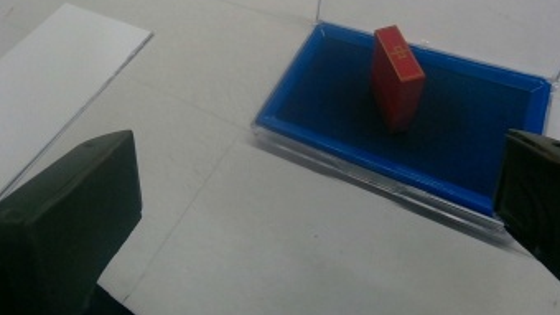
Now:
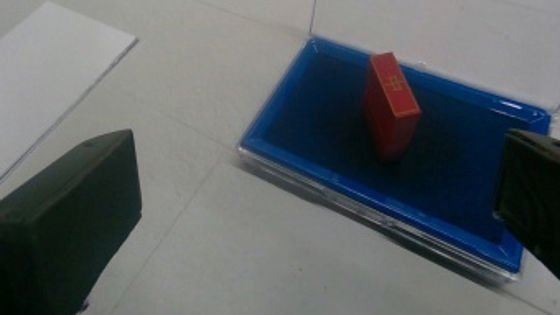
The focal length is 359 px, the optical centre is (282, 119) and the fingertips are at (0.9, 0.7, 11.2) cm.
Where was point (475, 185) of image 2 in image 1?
[480, 150]
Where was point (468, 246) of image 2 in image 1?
[476, 206]
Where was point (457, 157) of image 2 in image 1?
[462, 125]
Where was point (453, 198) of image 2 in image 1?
[460, 163]
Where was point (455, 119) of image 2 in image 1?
[459, 91]
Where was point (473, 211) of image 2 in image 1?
[480, 174]
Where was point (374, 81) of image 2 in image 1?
[380, 53]
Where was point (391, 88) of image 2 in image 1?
[396, 56]
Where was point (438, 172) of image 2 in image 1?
[445, 139]
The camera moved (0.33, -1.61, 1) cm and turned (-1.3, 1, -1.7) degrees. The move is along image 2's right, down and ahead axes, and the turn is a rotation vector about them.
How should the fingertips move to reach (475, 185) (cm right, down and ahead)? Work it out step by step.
Same point in image 1: (480, 150)
Lens distortion: small
Without the rotation = (480, 150) rotated by (1.3, -1, 1.7) degrees = (471, 147)
Disparity in y = 147 − 185 = -38 px
Pixels from centre = 147 − 119 = 28 px
Depth = (focal length × move down − pixels from centre × move ahead) / disparity = (359 × (-1.61) − 28 × 1) / (-38) = (-577.99 − 28) / (-38) = -605.99 / (-38) = 15.9 cm
Right of the camera = (x − centre x) × depth / focal length = (475 − 282) × 15.9 / 359 = 8.5 cm
Down from the camera = (y − centre y) × depth / focal length = (185 − 119) × 15.9 / 359 = 2.9 cm
Offset = (right, down, depth) − fingertips = (8.5, 2.9, 15.9) − (0.9, 0.7, 11.2) = (7.6, 2.2, 4.7) cm
Between the fingers? no
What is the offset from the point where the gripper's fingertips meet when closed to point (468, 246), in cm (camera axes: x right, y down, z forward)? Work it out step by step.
Same point in image 1: (476, 206)
Lens distortion: small
Without the rotation = (476, 206) rotated by (1.3, -1, 1.7) degrees = (464, 202)
Disparity in y = 202 − 246 = -44 px
Pixels from centre = 202 − 119 = 83 px
Depth = (focal length × move down − pixels from centre × move ahead) / disparity = (359 × (-1.61) − 83 × 1) / (-44) = (-577.99 − 83) / (-44) = -660.99 / (-44) = 15.0 cm
Right of the camera = (x − centre x) × depth / focal length = (468 − 282) × 15.0 / 359 = 7.8 cm
Down from the camera = (y − centre y) × depth / focal length = (246 − 119) × 15.0 / 359 = 5.3 cm
Offset = (right, down, depth) − fingertips = (7.8, 5.3, 15.0) − (0.9, 0.7, 11.2) = (6.9, 4.6, 3.8) cm
Between the fingers? no
